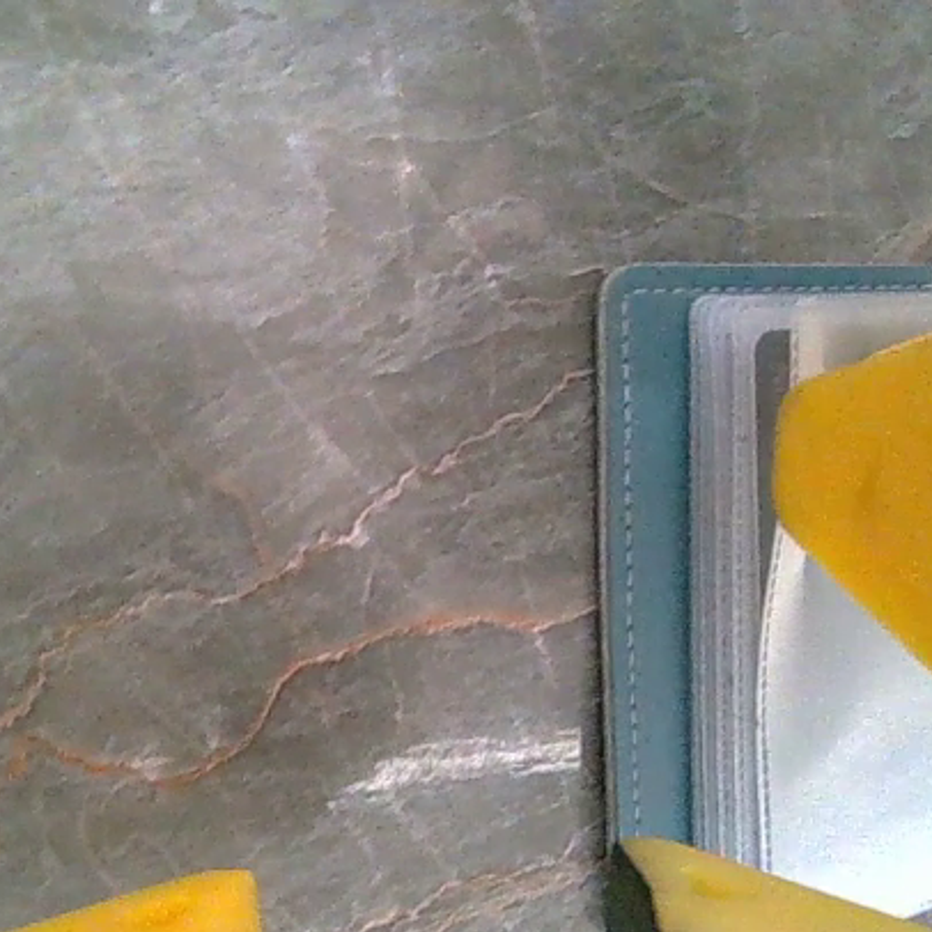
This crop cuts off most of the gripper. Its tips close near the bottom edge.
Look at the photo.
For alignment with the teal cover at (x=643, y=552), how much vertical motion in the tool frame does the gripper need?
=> Up by 1.4 cm
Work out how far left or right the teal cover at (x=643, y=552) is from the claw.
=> Right by 3.1 cm
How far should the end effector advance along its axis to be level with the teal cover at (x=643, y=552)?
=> Approx. 5.2 cm
